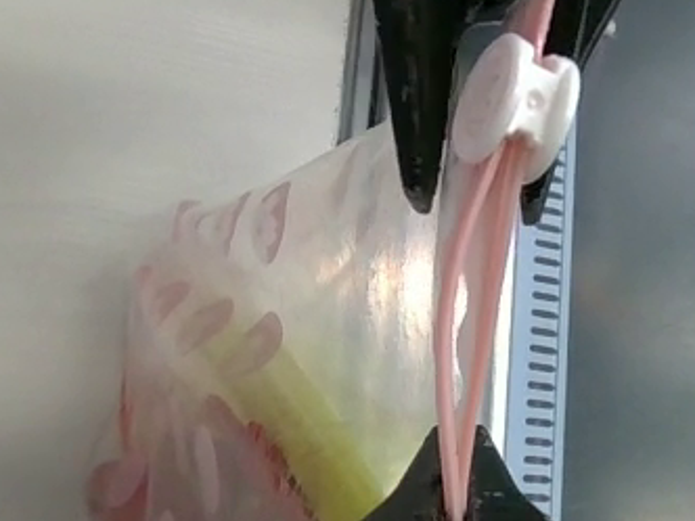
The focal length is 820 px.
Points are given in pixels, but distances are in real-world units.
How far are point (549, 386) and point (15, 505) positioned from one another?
293 mm

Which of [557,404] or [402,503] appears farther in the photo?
[557,404]

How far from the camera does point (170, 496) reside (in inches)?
14.96

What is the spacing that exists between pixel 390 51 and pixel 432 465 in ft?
0.21

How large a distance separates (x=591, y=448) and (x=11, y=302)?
329 millimetres

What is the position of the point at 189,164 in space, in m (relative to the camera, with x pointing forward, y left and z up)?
(0.459, 0.082, 0.050)

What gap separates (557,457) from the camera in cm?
47.3

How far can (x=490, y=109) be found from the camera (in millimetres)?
110

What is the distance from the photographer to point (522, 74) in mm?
107

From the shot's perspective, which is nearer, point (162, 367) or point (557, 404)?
point (162, 367)

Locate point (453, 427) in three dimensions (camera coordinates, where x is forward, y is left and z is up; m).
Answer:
(0.119, -0.016, -0.025)

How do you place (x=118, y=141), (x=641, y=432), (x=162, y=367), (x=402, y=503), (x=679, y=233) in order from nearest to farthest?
(x=402, y=503) < (x=162, y=367) < (x=118, y=141) < (x=641, y=432) < (x=679, y=233)

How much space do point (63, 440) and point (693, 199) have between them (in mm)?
424

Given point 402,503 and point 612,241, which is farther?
point 612,241

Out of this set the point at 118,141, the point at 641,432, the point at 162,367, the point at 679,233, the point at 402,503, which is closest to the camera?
the point at 402,503

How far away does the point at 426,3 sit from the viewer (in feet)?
0.41

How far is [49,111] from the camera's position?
0.45m

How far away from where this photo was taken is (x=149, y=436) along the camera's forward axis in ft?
1.31

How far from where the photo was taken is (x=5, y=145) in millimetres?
435

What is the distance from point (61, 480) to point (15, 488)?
0.02m

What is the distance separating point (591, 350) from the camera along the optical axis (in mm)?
498

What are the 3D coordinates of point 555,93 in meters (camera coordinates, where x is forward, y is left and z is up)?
(0.108, -0.028, 0.022)

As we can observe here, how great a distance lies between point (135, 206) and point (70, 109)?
0.06 metres
